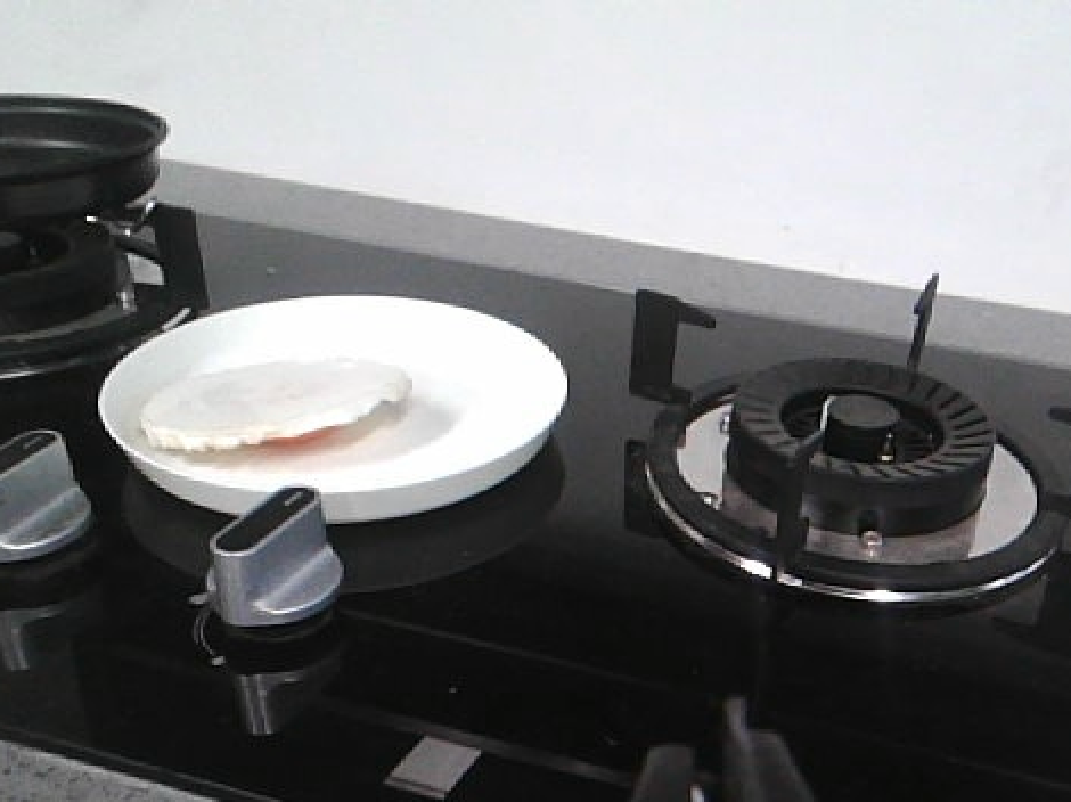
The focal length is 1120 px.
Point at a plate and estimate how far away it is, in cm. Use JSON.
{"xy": [488, 388], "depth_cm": 51.2}
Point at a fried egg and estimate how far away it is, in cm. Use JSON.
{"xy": [281, 399], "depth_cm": 45.9}
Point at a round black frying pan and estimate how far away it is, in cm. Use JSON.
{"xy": [74, 169], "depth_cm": 49.9}
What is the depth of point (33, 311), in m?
0.515
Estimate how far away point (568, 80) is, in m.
0.701
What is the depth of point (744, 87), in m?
0.678
